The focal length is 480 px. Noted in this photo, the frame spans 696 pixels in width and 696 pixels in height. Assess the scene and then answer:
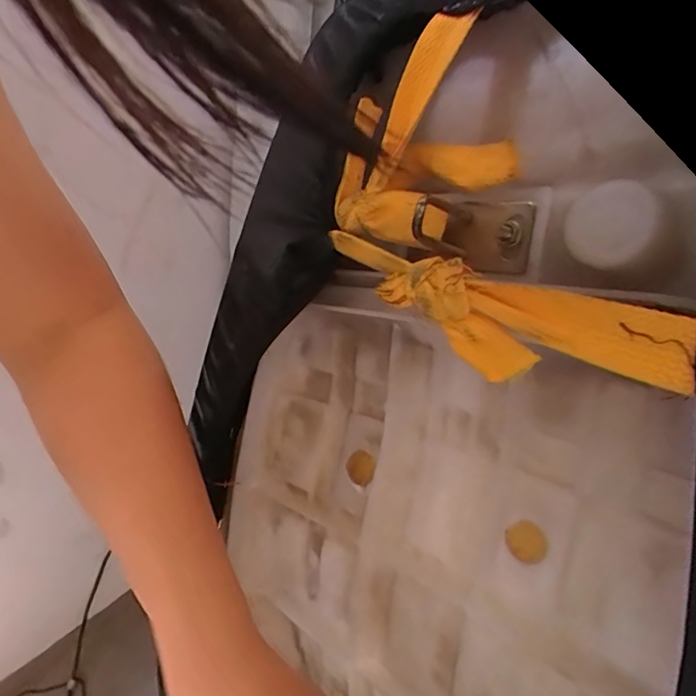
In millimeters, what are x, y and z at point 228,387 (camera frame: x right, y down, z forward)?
(-75, 25, 302)

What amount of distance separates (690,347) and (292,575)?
27.9 centimetres

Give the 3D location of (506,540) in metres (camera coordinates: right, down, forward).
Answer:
(0.076, 0.092, 0.229)

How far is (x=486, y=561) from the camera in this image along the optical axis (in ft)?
0.770

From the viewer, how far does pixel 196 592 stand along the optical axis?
23.0 centimetres

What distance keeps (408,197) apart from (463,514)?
161 mm

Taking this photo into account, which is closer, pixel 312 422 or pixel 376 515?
pixel 376 515

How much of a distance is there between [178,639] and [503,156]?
0.256 m

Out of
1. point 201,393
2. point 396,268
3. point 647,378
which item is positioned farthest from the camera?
point 201,393

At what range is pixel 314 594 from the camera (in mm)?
319

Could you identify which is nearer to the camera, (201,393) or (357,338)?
(357,338)

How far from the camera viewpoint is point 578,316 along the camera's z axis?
16.7 cm

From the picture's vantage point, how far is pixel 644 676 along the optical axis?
0.182 metres

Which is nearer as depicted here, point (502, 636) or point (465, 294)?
point (465, 294)

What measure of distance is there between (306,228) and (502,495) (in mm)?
170

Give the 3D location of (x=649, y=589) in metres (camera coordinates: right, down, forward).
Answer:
(0.118, 0.095, 0.186)

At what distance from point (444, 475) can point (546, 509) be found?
5.4 centimetres

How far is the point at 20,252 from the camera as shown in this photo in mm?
227

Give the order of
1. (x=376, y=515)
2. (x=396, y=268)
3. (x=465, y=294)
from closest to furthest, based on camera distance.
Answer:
1. (x=465, y=294)
2. (x=396, y=268)
3. (x=376, y=515)

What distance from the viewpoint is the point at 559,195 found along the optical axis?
217mm

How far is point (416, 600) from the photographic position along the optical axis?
25.8cm

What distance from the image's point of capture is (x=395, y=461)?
0.908 feet
